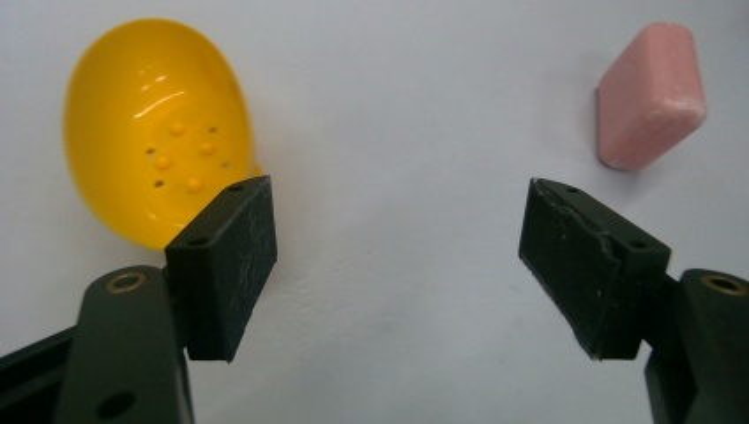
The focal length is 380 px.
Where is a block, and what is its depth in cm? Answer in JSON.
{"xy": [650, 92], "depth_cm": 20.3}
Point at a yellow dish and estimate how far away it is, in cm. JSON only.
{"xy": [159, 128], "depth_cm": 19.6}
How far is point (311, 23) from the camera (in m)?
0.277
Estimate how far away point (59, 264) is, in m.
0.185
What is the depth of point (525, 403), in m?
0.173
